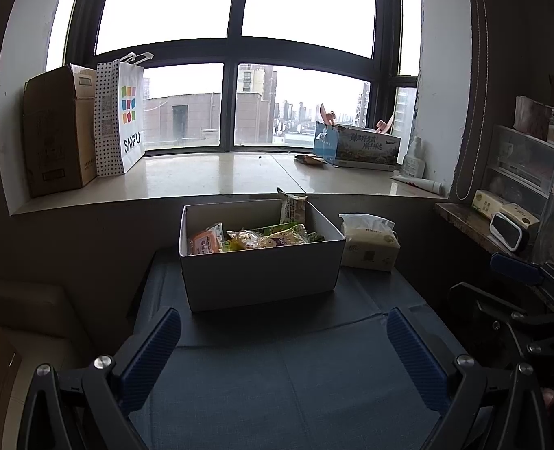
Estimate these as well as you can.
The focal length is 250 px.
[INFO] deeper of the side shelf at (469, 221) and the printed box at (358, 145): The printed box.
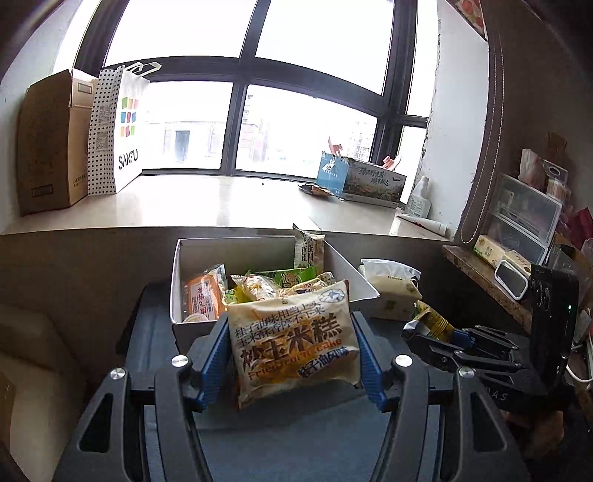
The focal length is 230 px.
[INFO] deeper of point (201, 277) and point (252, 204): Point (252, 204).
